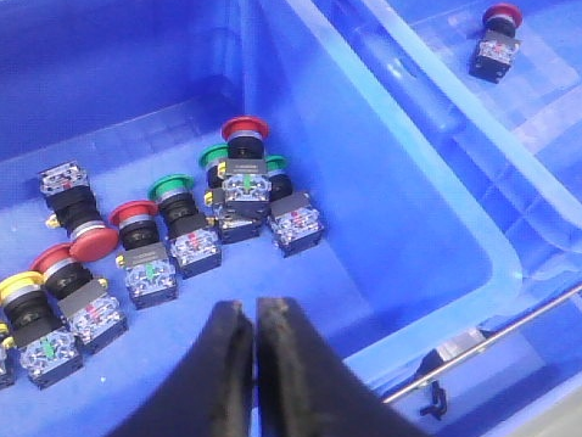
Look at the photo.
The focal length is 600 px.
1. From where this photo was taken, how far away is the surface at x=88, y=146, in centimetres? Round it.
51 cm
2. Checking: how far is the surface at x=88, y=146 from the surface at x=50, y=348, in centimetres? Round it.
19 cm
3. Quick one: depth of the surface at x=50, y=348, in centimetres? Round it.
39 cm
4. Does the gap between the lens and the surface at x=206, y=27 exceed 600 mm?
no
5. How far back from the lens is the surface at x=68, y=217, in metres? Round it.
0.45 m
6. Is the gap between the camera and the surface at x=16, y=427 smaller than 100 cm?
yes
